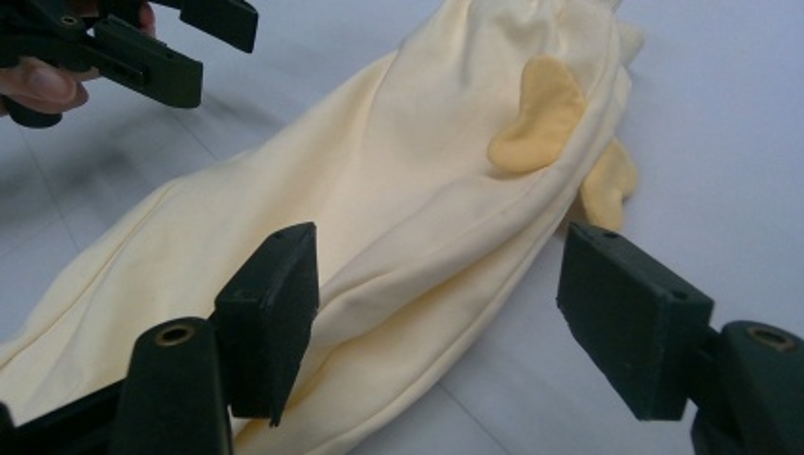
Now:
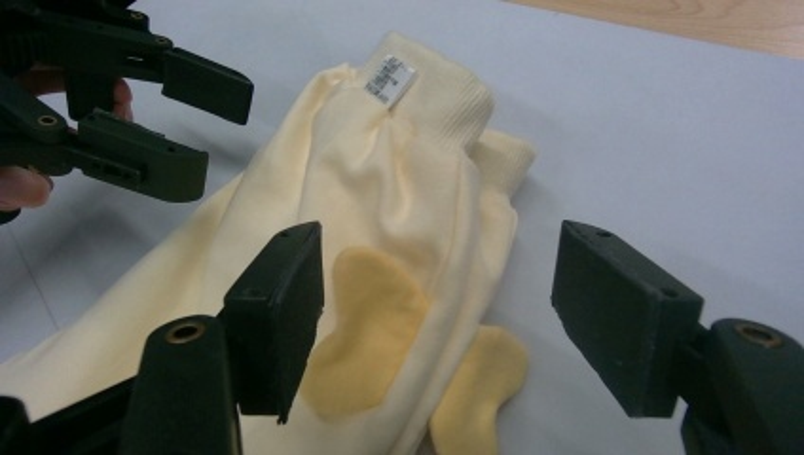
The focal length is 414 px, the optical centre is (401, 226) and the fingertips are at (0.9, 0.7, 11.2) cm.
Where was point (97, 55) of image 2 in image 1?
out of view
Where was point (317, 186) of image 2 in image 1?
[486, 40]
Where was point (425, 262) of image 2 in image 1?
[583, 78]
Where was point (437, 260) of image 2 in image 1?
[592, 77]
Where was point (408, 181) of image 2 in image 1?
[567, 32]
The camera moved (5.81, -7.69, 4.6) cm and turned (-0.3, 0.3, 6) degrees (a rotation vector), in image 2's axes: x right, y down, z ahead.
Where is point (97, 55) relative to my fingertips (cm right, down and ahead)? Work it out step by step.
Match in image 1: out of view, so can't triangulate
Depth by eye ~ 18.2 cm
Right of the camera ~ -13.5 cm
Down from the camera ~ -7.6 cm
From the fingertips = (right, down, depth) - fingertips = (-13.5, -7.6, 18.2) - (0.9, 0.7, 11.2) = (-14.4, -8.3, 7.0) cm
Between the fingers? no
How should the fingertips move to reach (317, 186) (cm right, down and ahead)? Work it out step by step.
Match in image 1: (486, 40)
Lens distortion: small
Corrected for the turn = (486, 40) rotated by (0.3, -0.3, -6) degrees = (464, 30)
Parallax in y = 30 - 186 = -156 px
Pixels from centre = 30 - 226 = -196 px
Depth = (focal length * move down - pixels from centre * move ahead) / parallax = (414 * (-7.69) - (-196) * 4.6) / (-156) = (-3183.66 - (-901.6)) / (-156) = -2282.06 / (-156) = 14.6 cm
Right of the camera = (x - centre x) * depth / focal length = (317 - 401) * 14.6 / 414 = -3.0 cm
Down from the camera = (y - centre y) * depth / focal length = (186 - 226) * 14.6 / 414 = -1.4 cm
From the fingertips = (right, down, depth) - fingertips = (-3.0, -1.4, 14.6) - (0.9, 0.7, 11.2) = (-3.9, -2.1, 3.4) cm
Between the fingers? no
